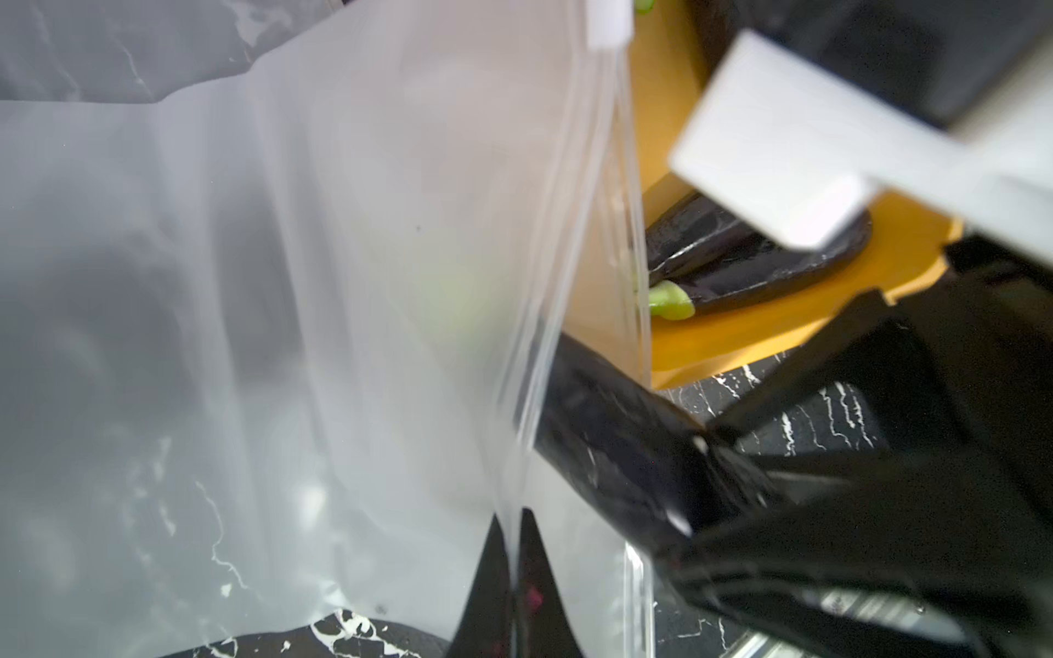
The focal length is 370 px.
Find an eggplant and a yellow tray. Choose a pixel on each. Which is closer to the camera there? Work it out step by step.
Eggplant: pixel (758, 272), depth ≈ 21.4 cm
Yellow tray: pixel (703, 346), depth ≈ 18.4 cm
Depths: 18.4 < 21.4
Closer: yellow tray
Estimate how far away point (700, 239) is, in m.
0.207
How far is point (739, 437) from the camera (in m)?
0.113
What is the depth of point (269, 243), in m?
0.188
